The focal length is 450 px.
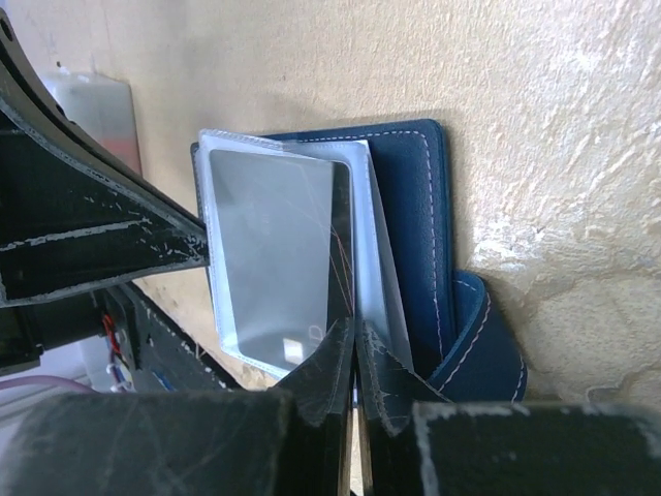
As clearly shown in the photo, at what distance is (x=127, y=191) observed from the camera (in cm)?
17.8

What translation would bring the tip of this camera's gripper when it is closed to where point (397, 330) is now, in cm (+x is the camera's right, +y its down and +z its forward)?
(1.1, -0.4, -1.8)

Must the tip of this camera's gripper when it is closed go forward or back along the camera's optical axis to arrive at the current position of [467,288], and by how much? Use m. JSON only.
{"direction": "back", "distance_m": 0.031}

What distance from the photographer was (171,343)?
352 mm

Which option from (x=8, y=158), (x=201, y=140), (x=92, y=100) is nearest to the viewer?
(x=8, y=158)

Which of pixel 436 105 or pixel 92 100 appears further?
pixel 92 100

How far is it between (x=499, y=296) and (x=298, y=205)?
0.247 feet

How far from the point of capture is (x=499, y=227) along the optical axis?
0.108 metres

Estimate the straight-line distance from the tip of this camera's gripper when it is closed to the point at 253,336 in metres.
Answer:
0.061

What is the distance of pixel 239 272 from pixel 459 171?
0.359 feet

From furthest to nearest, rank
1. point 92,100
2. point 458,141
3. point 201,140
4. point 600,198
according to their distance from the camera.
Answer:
1. point 92,100
2. point 201,140
3. point 458,141
4. point 600,198

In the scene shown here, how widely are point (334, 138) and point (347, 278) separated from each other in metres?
0.045

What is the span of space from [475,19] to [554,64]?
2.2cm

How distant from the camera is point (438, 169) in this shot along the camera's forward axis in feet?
0.373

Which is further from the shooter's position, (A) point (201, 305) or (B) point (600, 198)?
(A) point (201, 305)

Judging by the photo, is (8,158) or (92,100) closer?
(8,158)

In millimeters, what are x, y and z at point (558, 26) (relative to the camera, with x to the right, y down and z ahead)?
(46, -44, 87)

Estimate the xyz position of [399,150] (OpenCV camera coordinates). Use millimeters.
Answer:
(19, -27, 122)

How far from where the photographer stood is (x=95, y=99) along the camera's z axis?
284 mm

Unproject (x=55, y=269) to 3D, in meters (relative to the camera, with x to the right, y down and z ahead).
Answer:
(-0.106, 0.008, 0.180)

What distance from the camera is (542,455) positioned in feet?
0.097

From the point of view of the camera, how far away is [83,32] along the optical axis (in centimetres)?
34.6

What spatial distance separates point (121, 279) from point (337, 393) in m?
0.137

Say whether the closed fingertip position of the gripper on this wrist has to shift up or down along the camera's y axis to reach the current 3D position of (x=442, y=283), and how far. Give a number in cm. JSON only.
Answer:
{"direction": "up", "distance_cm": 1.9}

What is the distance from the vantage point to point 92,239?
0.182 m

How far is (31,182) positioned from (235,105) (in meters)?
0.081

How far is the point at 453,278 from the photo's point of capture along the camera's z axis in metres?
0.120
